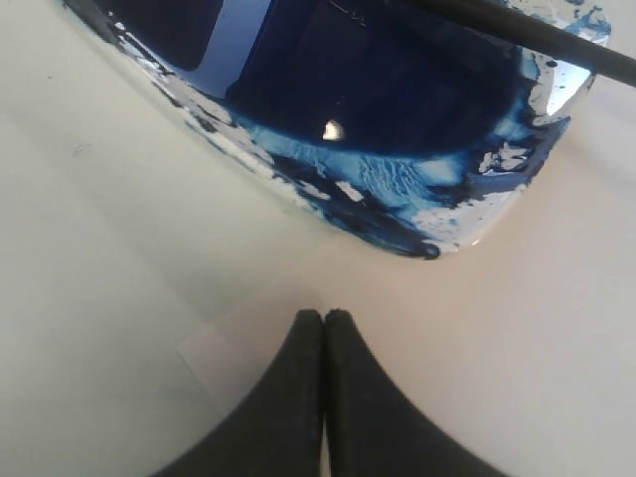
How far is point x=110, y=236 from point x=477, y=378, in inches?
Around 4.3 in

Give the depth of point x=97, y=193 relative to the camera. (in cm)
Around 12.5 cm

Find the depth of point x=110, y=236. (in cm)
Around 12.1 cm

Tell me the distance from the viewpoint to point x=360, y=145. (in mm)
Around 162 mm

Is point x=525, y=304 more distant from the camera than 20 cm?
No

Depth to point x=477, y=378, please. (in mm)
Around 144 mm

